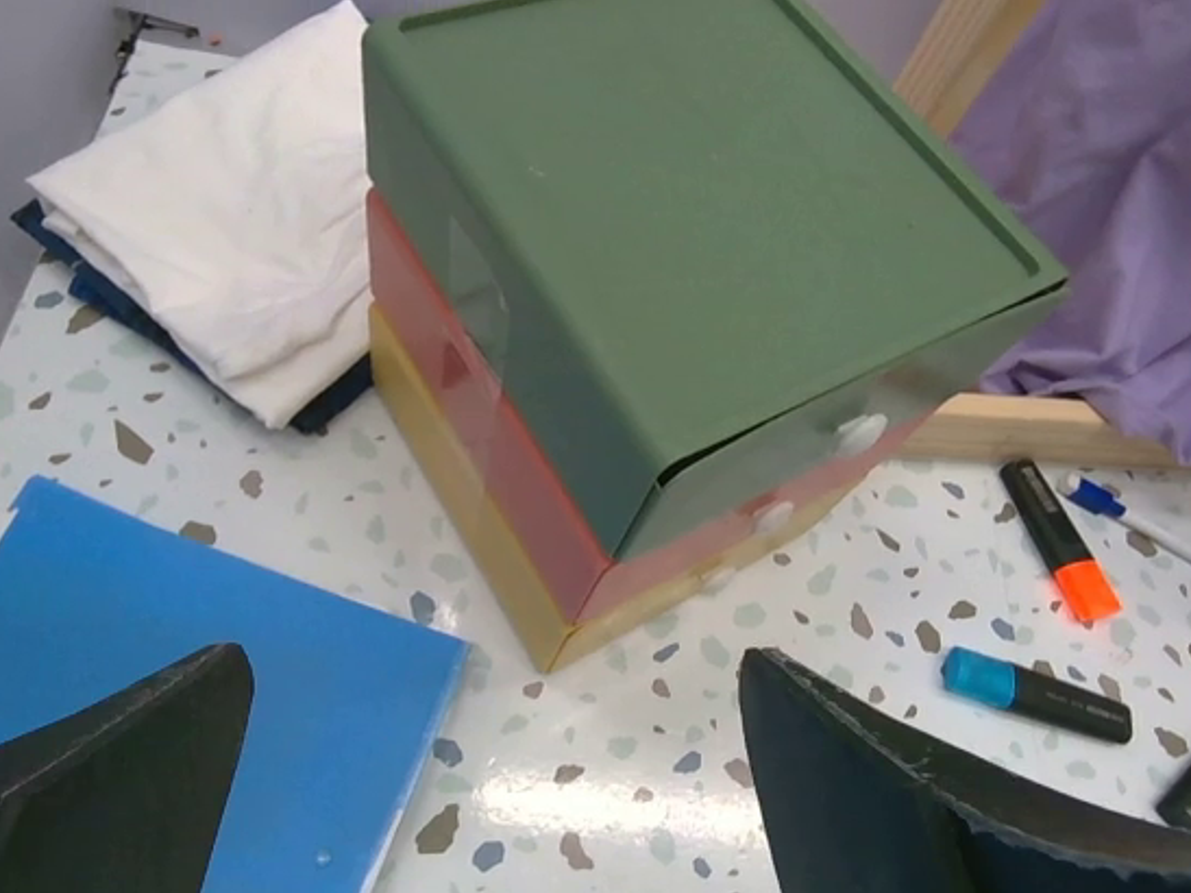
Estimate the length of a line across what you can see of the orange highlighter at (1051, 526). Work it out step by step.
Actual span ≈ 10.6 cm
Edges: (1015, 461), (1101, 617)
Span in the image = √((1101 − 1015)² + (617 − 461)²) = 178 px
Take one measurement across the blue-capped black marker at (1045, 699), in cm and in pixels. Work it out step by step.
Actual span ≈ 10.8 cm
Edges: (942, 666), (1131, 727)
Span in the image = √((1131 − 942)² + (727 − 666)²) = 199 px
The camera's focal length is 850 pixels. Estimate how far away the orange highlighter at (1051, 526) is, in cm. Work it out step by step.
Depth = focal length × actual span ÷ span in the image = 850 × 10.6 ÷ 178 = 50.6 cm
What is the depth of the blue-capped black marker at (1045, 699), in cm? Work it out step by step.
Depth = focal length × actual span ÷ span in the image = 850 × 10.8 ÷ 199 = 46.1 cm
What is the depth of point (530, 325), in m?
0.277
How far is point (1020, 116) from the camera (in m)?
0.481
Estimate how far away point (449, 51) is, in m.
0.304
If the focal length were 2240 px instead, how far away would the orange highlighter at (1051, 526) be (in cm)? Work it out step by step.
Depth = focal length × actual span ÷ span in the image = 2240 × 10.6 ÷ 178 = 133.4 cm
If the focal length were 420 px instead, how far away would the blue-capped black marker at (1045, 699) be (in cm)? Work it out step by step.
Depth = focal length × actual span ÷ span in the image = 420 × 10.8 ÷ 199 = 22.8 cm
